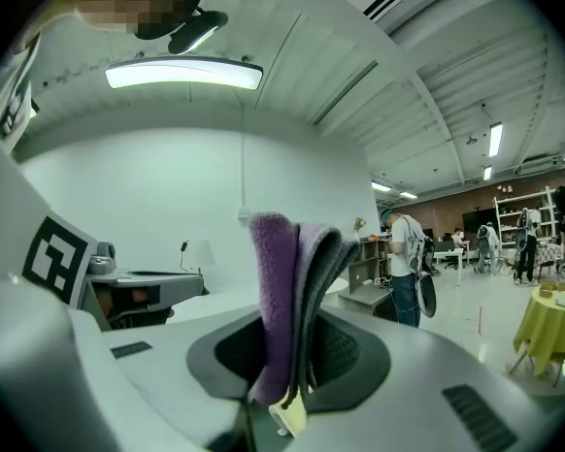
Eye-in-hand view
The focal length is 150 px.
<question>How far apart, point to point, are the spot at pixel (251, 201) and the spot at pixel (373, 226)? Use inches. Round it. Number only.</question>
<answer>67</answer>
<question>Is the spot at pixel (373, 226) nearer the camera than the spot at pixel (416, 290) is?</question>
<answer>no</answer>
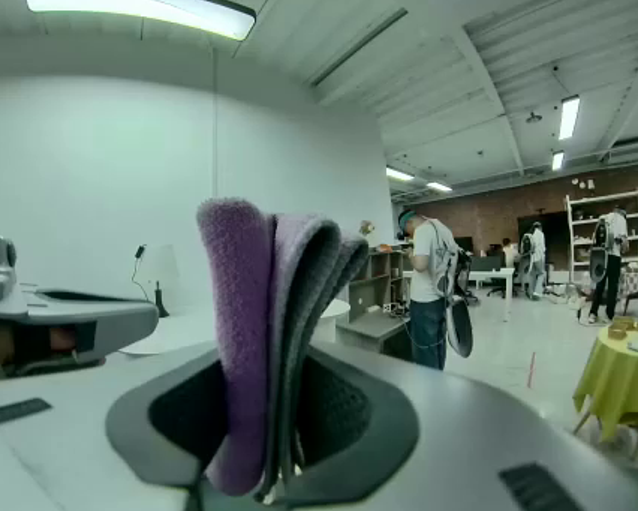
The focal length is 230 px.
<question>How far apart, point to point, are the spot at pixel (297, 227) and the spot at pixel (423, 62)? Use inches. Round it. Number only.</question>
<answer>94</answer>
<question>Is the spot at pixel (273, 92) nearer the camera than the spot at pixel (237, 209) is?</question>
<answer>no</answer>
